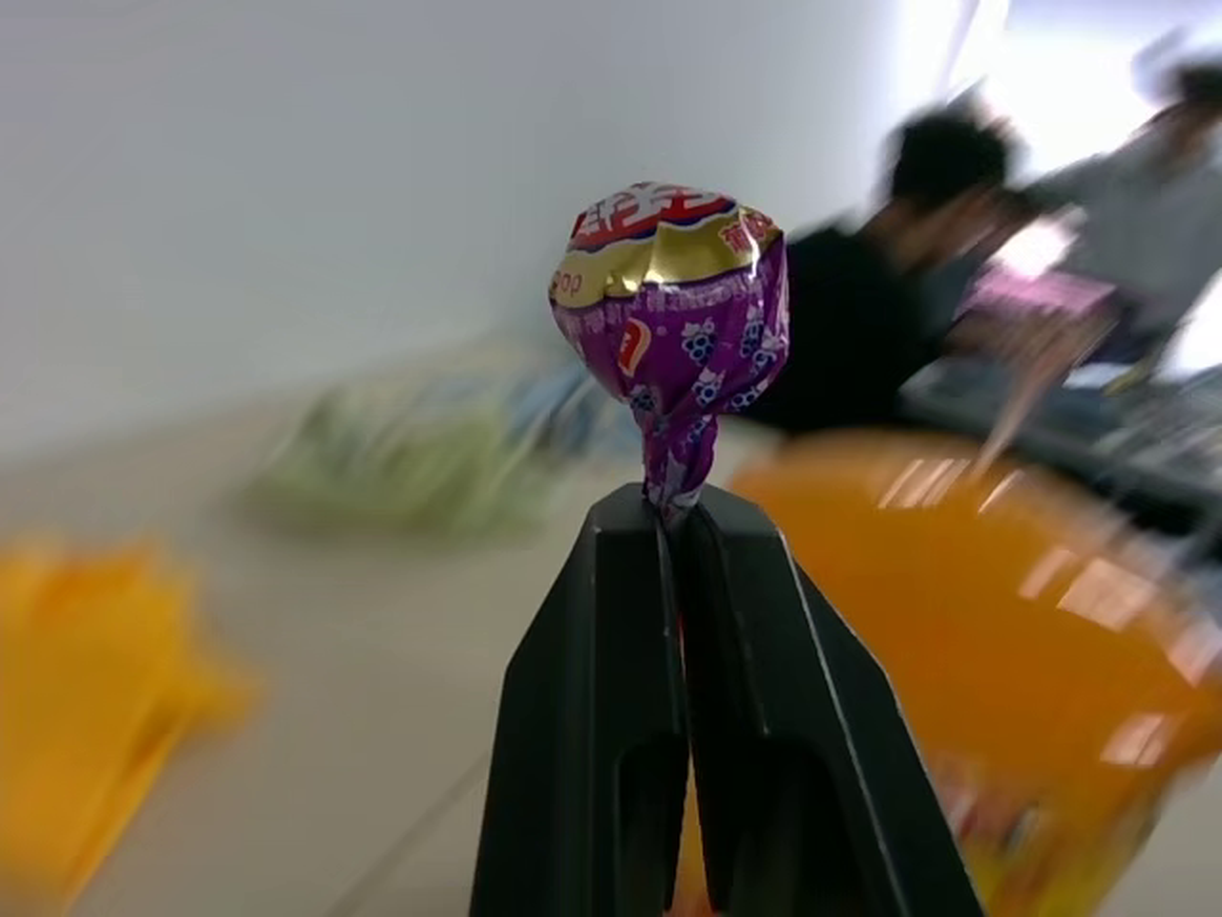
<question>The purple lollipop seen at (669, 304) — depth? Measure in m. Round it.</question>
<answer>0.08</answer>
